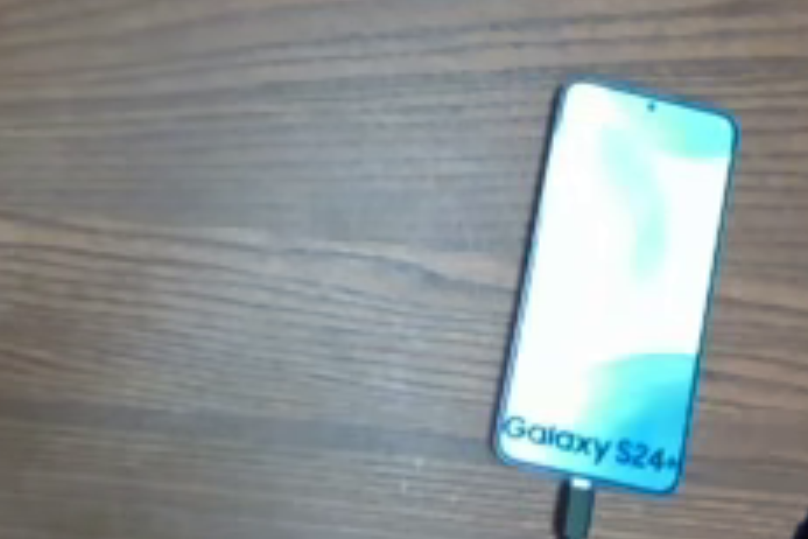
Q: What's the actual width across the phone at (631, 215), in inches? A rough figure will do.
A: 3
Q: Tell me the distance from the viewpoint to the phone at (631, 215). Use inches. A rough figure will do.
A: 18
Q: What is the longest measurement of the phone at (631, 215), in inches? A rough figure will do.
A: 6
